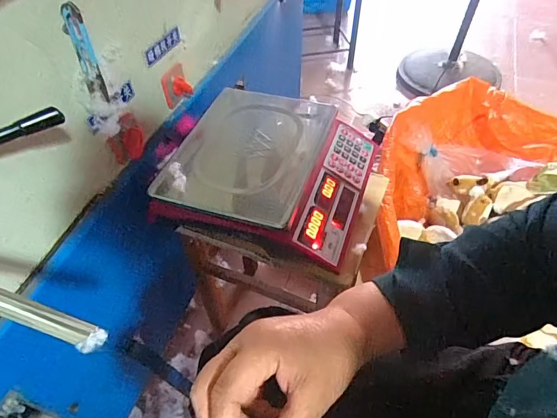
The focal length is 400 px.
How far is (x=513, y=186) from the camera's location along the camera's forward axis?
3.703 ft

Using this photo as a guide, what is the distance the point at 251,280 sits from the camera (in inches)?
31.18

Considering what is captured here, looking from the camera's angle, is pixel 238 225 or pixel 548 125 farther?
pixel 548 125

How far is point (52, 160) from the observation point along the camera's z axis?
49.0 cm

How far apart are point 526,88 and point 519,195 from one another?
952 mm

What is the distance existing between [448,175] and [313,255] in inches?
32.60

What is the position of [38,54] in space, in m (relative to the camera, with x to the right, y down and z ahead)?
(-0.267, -0.172, 0.446)

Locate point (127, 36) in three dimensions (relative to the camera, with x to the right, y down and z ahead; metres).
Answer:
(-0.210, -0.240, 0.556)

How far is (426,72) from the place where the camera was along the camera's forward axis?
66.90 inches

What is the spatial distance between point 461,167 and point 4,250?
3.923ft

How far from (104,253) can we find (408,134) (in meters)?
0.991

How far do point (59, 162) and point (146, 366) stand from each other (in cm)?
44.7

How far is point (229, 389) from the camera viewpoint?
0.771 ft

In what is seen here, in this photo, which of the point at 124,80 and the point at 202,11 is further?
the point at 202,11

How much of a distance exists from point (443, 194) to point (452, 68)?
837mm

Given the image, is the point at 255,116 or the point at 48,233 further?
the point at 255,116

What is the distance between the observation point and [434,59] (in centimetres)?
174.0

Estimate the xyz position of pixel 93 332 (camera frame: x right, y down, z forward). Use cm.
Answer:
(-11.6, 7.7, 25.1)

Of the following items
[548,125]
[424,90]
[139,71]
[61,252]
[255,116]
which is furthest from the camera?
[424,90]

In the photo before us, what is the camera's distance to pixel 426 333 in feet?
1.067

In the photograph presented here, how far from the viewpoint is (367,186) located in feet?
2.406

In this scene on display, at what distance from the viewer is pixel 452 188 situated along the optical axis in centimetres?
117.2

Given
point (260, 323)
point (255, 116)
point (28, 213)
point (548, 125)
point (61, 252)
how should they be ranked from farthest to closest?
1. point (548, 125)
2. point (255, 116)
3. point (61, 252)
4. point (28, 213)
5. point (260, 323)
